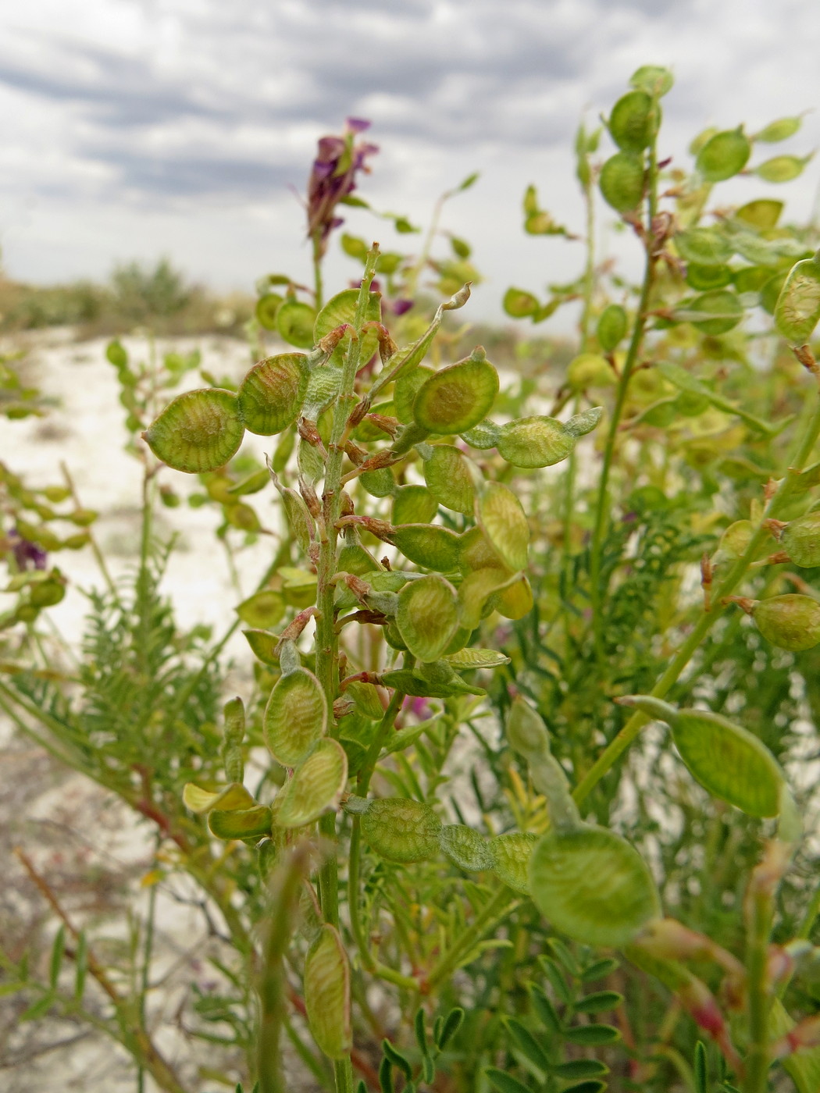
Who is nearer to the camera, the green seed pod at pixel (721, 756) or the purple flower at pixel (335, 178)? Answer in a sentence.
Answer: Of the green seed pod at pixel (721, 756) and the purple flower at pixel (335, 178), the shallower in depth is the green seed pod.
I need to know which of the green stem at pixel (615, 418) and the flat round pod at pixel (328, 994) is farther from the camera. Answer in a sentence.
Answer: Out of the green stem at pixel (615, 418) and the flat round pod at pixel (328, 994), the one further from the camera is the green stem.
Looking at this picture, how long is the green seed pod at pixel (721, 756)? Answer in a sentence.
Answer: The object referred to as the green seed pod at pixel (721, 756) is roughly 0.012m long.
